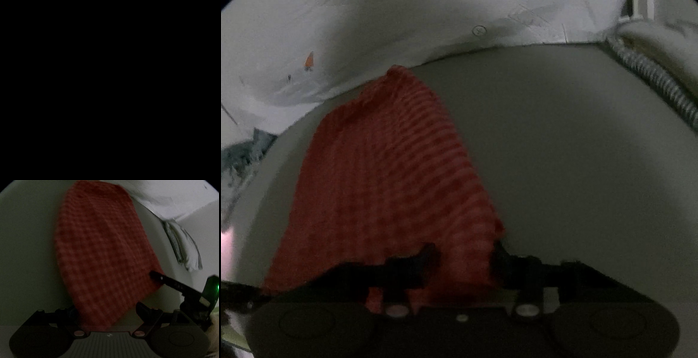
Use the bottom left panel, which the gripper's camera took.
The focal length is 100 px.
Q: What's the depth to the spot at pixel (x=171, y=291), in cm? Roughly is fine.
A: 33
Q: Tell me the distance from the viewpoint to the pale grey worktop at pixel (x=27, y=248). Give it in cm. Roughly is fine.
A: 13
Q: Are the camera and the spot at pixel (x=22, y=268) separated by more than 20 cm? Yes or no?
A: No
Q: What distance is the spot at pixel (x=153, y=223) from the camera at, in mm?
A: 404
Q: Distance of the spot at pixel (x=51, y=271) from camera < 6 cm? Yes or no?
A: No
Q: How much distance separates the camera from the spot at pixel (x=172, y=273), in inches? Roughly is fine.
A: 14
